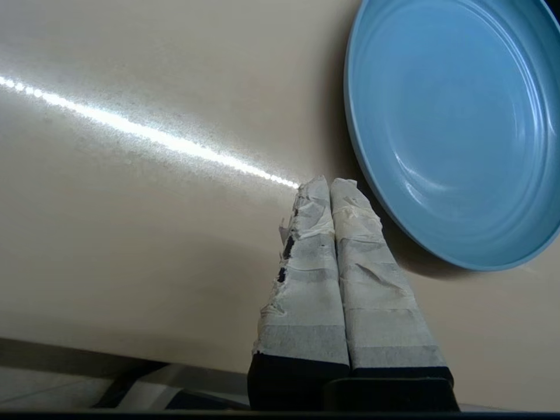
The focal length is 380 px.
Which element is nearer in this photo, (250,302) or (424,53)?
(250,302)

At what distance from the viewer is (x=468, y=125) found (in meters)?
0.24

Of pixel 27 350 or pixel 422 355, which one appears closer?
pixel 422 355

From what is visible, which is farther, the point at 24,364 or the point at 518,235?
the point at 518,235

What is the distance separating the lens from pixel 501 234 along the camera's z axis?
9.23 inches

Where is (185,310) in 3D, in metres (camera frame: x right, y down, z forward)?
(-0.043, 0.046, 0.175)

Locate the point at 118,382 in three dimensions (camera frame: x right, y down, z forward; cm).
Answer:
(-7.0, 7.5, 16.7)

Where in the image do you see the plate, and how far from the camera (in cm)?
(466, 128), 23.9 cm

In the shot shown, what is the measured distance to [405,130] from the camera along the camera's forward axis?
21.9 centimetres

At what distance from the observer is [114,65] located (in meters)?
0.17

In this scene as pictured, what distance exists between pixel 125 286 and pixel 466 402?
219 mm

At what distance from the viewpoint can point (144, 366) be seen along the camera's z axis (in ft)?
0.56

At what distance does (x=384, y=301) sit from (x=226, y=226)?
0.11 meters

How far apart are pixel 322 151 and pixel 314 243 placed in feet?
0.37

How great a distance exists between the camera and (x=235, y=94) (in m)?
0.19

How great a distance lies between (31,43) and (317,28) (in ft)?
0.44

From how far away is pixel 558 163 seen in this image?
0.25 m

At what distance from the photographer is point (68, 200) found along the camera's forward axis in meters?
0.16
